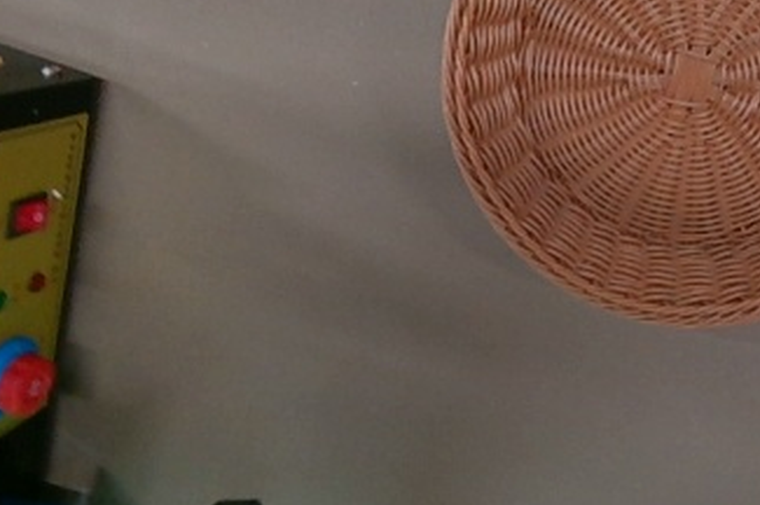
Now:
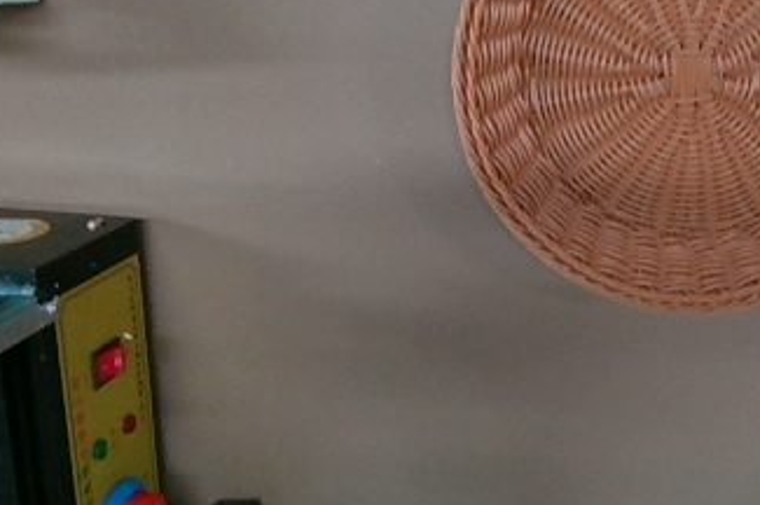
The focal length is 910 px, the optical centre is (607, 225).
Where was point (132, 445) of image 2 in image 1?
[34, 305]
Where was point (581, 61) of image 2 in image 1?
[584, 36]
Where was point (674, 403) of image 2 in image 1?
[592, 402]
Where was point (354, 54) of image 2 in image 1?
out of view
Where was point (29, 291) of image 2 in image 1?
out of view
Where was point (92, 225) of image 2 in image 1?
[47, 72]
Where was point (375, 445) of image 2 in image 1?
[282, 367]
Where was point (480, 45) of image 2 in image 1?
out of view
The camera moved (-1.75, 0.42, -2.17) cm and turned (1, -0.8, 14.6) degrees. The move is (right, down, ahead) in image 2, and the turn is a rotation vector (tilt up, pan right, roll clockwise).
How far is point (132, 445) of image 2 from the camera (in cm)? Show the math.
In image 1: (34, 305)
Lens distortion: small
With the camera's turn undone = (34, 305) rotated by (-1, 0.8, -14.6) degrees = (90, 460)
Parallax in x = 90 - 132 = -42 px
Pixels from centre = 90 - 607 = -517 px
Depth = (focal length * move right - pixels from centre * move ahead) / parallax = (910 * (-1.75) - (-517) * (-2.17)) / (-42) = (-1592.5 - 1121.89) / (-42) = -2714.39 / (-42) = 64.6 cm
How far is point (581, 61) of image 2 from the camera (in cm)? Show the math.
In image 1: (584, 36)
Lens distortion: small
With the camera's turn undone = (584, 36) rotated by (-1, 0.8, -14.6) degrees = (552, 63)
Parallax in x = 552 - 581 = -29 px
Pixels from centre = 552 - 607 = -55 px
Depth = (focal length * move right - pixels from centre * move ahead) / parallax = (910 * (-1.75) - (-55) * (-2.17)) / (-29) = (-1592.5 - 119.35) / (-29) = -1711.85 / (-29) = 59.0 cm
